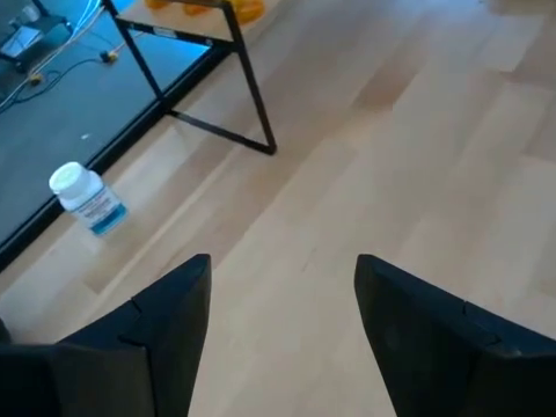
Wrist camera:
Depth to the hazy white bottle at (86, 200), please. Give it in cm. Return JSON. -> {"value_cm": 39.4}
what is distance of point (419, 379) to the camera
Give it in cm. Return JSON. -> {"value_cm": 7.4}
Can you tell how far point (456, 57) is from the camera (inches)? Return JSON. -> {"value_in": 18.9}
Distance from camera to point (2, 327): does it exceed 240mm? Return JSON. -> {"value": true}
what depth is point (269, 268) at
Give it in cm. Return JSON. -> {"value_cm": 36.4}
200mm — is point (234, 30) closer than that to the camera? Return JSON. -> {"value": false}
